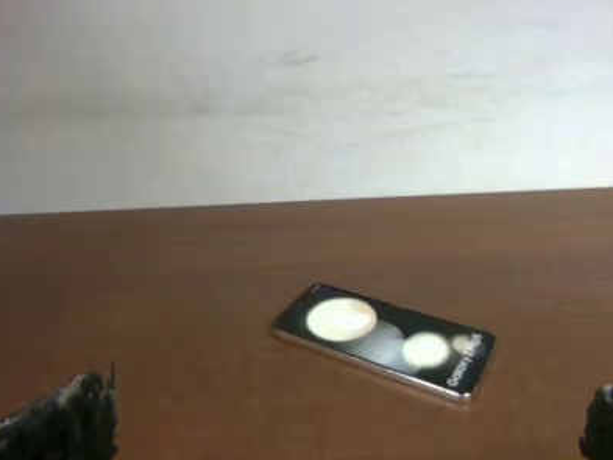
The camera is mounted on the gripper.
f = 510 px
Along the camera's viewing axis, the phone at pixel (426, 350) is 0.374 m out.
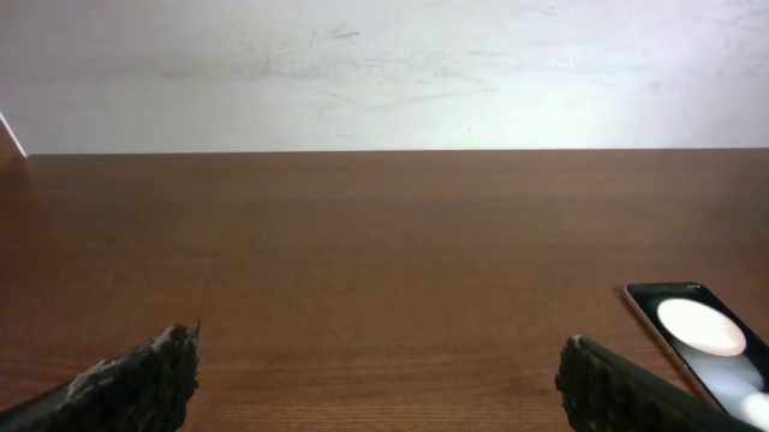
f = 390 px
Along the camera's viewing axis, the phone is 0.284 m out.
